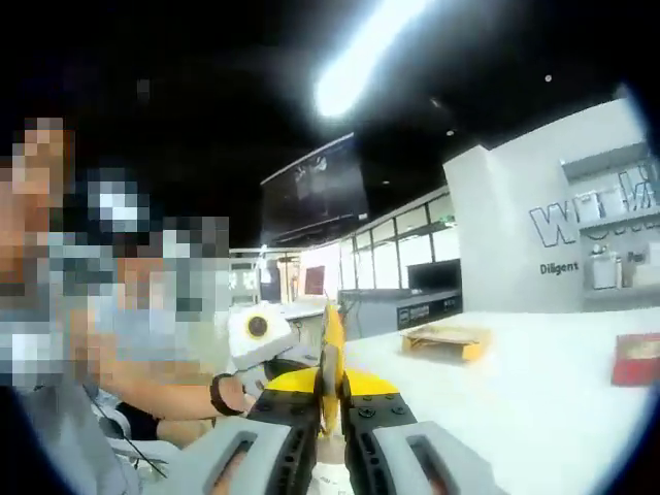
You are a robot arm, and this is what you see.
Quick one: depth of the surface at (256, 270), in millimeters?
4754mm.
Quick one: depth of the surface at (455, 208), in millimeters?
2564mm.
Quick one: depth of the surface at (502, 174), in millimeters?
1910mm.
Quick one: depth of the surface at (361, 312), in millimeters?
2837mm.
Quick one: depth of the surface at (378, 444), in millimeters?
46mm.
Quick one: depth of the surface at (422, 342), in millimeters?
573mm.
